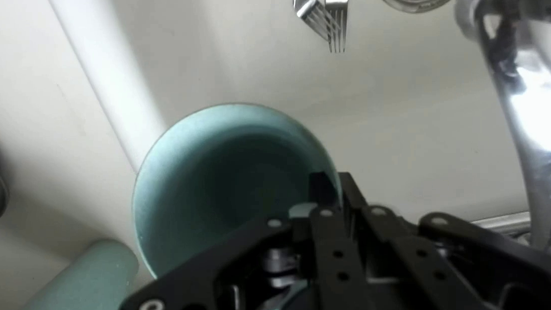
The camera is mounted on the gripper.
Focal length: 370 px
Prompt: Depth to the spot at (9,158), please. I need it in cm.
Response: Roughly 34 centimeters.

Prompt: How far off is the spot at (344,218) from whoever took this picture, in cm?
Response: I'd say 14 centimeters.

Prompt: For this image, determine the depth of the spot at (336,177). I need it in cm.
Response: It's about 16 centimeters away.

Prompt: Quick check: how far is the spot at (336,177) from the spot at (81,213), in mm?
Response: Best guess: 312 millimeters.

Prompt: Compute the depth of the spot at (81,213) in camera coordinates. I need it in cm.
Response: About 37 centimeters from the camera.

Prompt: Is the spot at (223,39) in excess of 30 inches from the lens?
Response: no

